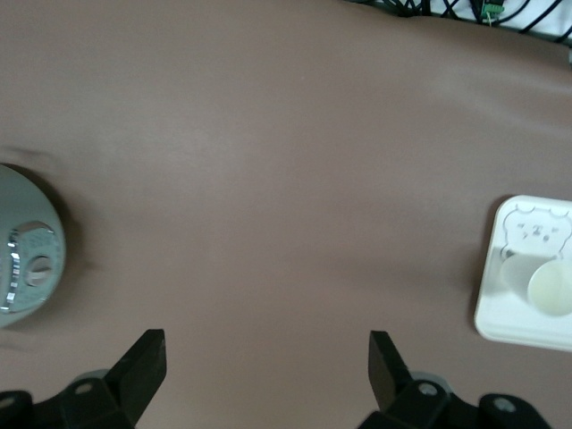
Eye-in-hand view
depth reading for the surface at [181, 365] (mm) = 555
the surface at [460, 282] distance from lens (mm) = 527
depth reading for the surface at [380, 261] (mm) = 527
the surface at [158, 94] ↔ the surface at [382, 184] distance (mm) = 359
